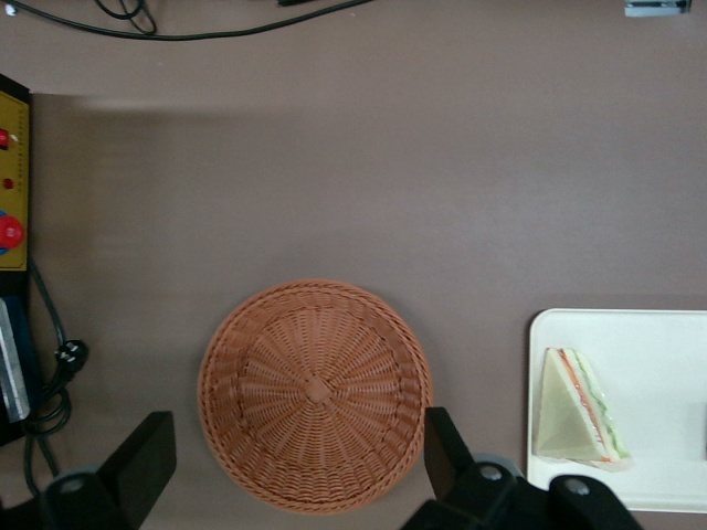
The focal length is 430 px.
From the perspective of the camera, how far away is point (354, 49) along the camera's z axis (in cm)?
58.5

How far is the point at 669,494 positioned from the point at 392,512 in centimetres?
36.8

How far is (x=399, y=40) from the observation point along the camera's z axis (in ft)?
1.914

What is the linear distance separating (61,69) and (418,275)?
0.578m

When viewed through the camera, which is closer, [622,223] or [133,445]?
[133,445]

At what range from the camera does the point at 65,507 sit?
0.093 m

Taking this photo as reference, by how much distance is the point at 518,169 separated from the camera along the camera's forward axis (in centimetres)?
57.6

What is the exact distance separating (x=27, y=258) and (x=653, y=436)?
88.5 centimetres

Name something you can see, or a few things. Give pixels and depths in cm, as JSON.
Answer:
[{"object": "tray", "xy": [663, 332], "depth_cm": 56.7}, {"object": "sandwich", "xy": [577, 406], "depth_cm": 53.5}, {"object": "basket", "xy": [315, 395], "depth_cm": 57.2}]

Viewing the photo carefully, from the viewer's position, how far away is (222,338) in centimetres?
53.8

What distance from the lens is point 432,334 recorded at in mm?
579

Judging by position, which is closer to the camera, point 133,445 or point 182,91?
point 133,445

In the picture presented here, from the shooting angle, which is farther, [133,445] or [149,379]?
[149,379]

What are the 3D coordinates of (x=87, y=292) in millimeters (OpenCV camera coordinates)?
(-377, 30, 597)

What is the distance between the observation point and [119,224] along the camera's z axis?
1.956ft

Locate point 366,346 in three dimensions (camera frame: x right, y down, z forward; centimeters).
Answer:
(1.3, 10.0, 56.8)

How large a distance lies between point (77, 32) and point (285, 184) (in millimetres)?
367

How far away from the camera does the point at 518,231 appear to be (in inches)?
22.64
